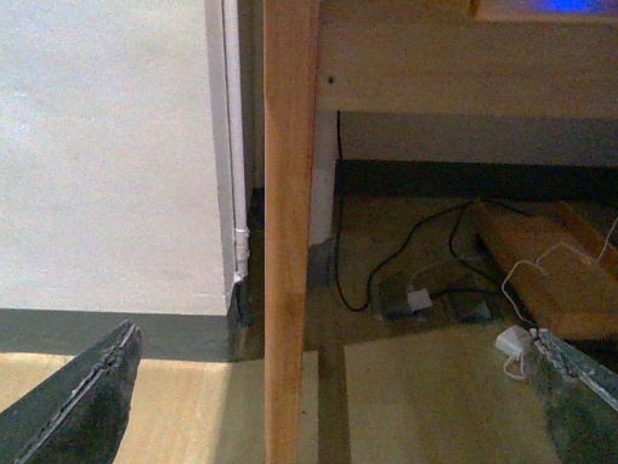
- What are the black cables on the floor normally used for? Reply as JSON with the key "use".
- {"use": "carrying electrical power or signals"}
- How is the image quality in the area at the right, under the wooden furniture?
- It is dim and grainy there, with soft detail.
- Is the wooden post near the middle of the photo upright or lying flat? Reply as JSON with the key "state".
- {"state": "upright"}
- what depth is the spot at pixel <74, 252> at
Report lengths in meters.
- Approximately 0.764 m.
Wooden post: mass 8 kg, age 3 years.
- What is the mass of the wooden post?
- The wooden post has a mass of 8 kg.
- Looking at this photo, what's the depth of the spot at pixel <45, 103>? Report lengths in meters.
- Approximately 0.645 m.
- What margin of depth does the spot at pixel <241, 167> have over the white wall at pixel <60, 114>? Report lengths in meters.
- Approximately 0.114 m.
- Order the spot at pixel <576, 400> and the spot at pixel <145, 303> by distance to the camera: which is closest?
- The spot at pixel <576, 400>.
